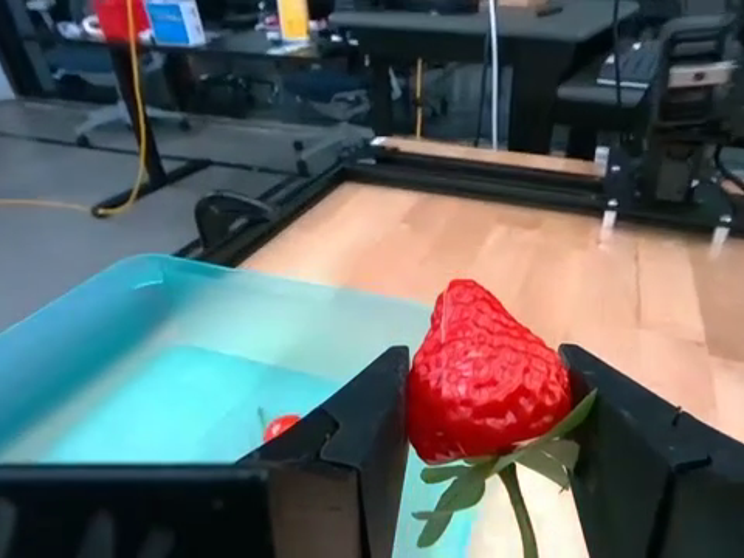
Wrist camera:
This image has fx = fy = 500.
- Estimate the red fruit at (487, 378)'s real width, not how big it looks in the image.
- 2.8 cm or so.
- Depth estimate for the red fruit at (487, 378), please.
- Around 7.9 cm.
